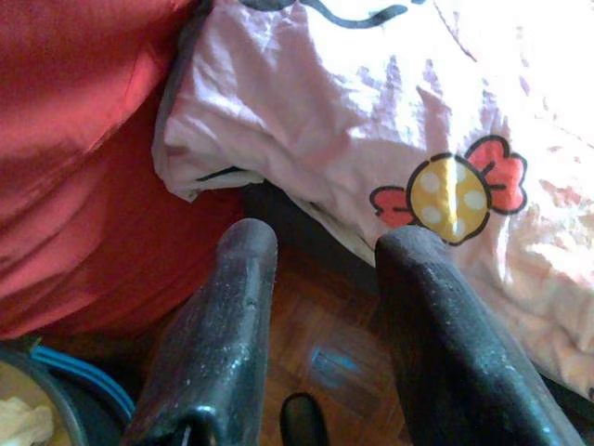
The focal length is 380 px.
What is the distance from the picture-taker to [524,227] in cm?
26.6

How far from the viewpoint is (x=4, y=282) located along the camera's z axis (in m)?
0.306

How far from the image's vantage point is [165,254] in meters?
0.507

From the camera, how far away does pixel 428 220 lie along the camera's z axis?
0.938ft

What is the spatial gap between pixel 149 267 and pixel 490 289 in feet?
1.311

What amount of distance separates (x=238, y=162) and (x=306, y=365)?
444 mm

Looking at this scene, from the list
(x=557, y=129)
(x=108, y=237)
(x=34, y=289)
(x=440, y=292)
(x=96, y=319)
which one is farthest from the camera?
(x=96, y=319)

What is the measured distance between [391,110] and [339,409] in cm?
53.7

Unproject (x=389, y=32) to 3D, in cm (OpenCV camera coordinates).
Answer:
(6.8, -14.0, 27.2)

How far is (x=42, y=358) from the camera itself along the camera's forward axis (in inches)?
14.84

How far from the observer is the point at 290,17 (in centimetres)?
27.4

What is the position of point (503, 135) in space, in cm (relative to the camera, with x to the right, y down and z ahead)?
(14.7, -6.2, 26.2)

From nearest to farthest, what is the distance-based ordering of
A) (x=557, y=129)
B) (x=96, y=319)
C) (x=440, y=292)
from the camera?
(x=440, y=292) < (x=557, y=129) < (x=96, y=319)

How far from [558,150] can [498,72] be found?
0.070 m

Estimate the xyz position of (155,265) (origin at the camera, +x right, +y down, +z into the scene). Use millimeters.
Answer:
(-189, 57, 498)

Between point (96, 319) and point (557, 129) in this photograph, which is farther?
point (96, 319)

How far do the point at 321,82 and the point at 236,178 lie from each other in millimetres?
176

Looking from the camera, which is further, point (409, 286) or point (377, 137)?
point (377, 137)

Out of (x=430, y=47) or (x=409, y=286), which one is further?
(x=430, y=47)

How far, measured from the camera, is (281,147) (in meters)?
0.311

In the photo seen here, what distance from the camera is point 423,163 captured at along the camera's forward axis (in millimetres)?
271

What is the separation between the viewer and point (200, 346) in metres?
0.057

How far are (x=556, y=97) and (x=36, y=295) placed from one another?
18.59 inches
